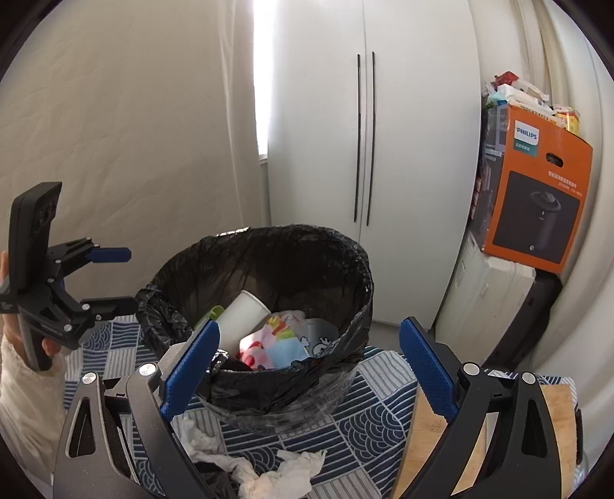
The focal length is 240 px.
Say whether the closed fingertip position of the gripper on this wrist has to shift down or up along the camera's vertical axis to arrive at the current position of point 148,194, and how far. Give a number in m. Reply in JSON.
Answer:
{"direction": "up", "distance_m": 0.179}

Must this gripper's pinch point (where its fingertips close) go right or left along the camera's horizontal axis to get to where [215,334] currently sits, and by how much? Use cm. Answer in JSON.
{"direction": "left", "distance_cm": 4.6}

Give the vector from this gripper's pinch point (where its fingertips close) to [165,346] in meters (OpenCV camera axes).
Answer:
(-0.108, 0.033, 0.017)

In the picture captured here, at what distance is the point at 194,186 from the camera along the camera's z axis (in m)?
0.580

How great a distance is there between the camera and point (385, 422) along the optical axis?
0.244m

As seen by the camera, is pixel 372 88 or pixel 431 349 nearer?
pixel 431 349

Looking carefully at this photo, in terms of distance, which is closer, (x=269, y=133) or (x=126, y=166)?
(x=126, y=166)

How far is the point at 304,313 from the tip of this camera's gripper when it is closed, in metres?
0.269

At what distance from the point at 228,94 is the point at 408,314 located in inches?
53.24

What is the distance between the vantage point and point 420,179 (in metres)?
0.876

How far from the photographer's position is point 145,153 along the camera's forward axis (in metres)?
0.414

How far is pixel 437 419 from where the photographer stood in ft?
0.721

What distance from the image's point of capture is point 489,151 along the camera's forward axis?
620 millimetres

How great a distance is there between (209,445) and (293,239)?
1.034ft

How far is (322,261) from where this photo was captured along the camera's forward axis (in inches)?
12.91

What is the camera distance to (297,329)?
28.9 cm

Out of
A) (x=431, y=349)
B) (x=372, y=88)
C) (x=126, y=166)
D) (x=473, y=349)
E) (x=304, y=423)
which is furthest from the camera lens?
(x=473, y=349)

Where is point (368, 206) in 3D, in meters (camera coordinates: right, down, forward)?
(0.285, -0.222, 1.033)

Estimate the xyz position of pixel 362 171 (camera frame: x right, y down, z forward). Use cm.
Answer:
(24.7, -36.6, 96.7)

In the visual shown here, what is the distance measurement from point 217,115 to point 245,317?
63.2 cm

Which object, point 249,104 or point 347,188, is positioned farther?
point 347,188

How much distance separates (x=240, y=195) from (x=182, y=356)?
868mm

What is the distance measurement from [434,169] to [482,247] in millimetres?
377

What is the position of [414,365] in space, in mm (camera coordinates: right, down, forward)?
(49, 50, 91)

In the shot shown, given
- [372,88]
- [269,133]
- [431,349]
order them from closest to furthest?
[431,349] → [372,88] → [269,133]

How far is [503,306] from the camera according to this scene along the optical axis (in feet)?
2.189

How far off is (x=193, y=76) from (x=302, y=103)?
22.48 inches
